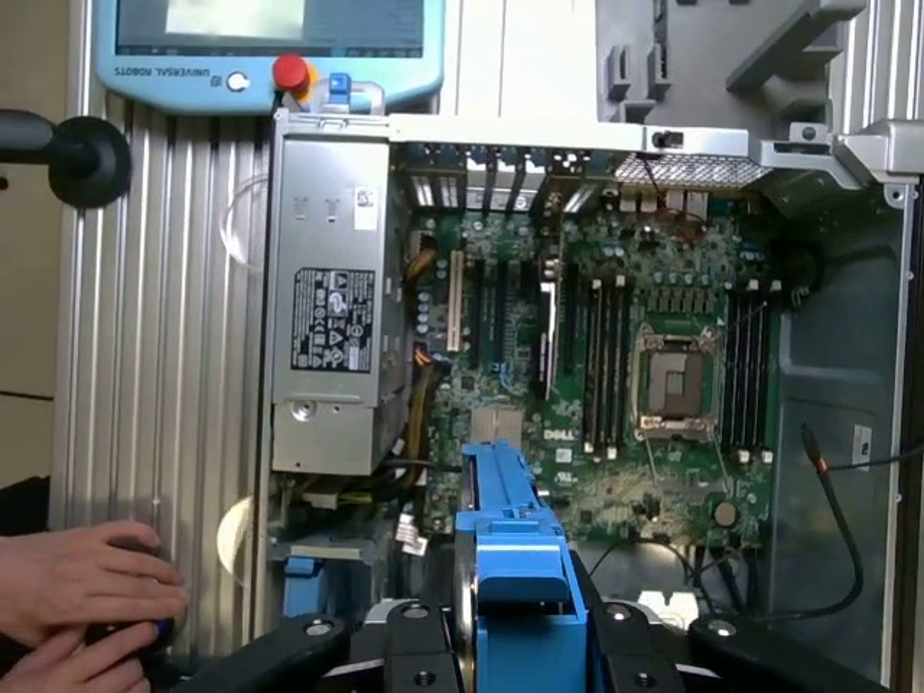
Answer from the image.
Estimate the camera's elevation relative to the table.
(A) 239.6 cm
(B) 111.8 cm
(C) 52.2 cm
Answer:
(C)
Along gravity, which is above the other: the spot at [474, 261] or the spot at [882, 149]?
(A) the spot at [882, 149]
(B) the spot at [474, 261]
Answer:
(A)
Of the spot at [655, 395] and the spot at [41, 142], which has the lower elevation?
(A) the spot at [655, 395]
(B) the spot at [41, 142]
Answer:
(A)
